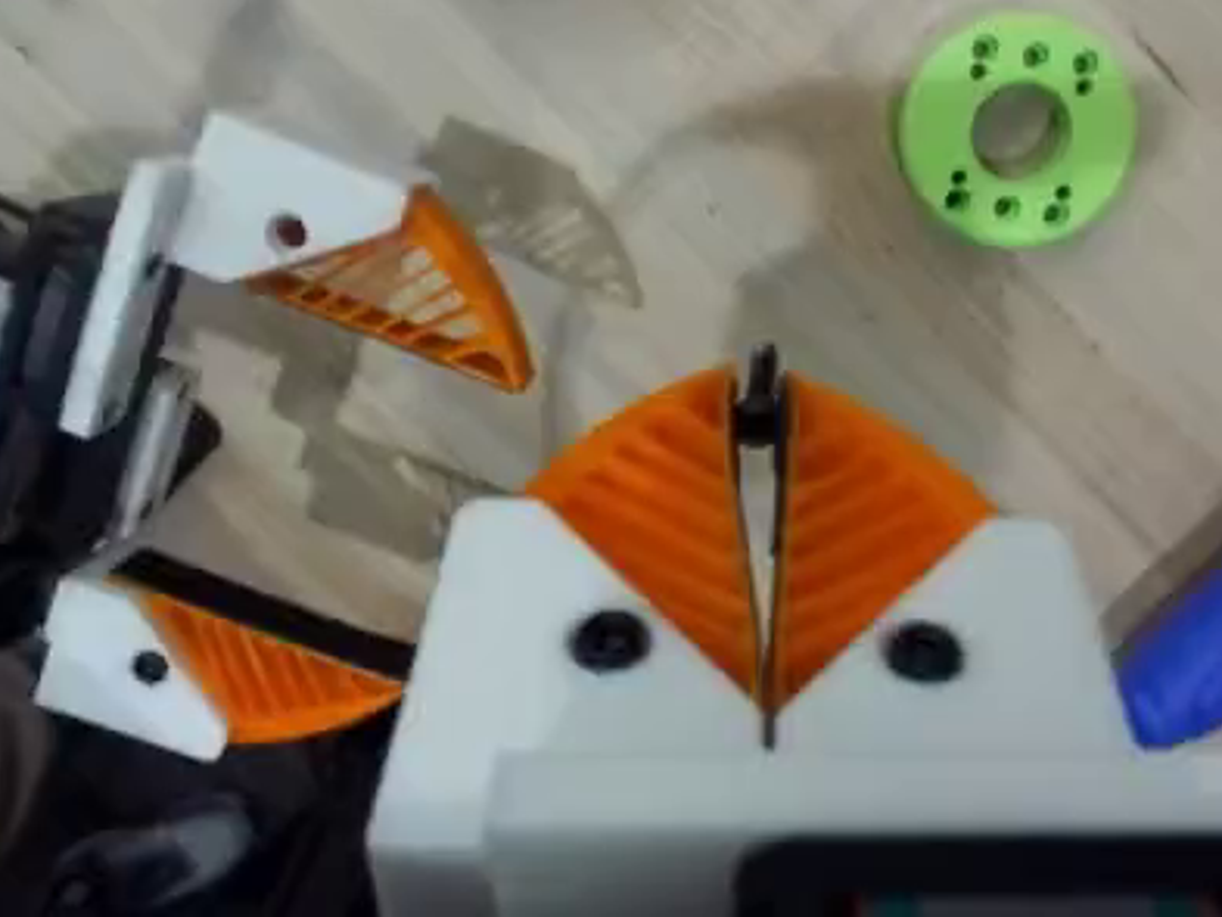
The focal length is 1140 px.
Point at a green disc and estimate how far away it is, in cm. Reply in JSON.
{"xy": [1024, 203], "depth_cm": 43.3}
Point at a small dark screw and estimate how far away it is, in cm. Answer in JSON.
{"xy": [611, 638], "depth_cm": 14.4}
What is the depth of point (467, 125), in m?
0.454
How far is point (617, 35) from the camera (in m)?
0.446
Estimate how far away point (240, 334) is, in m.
0.473
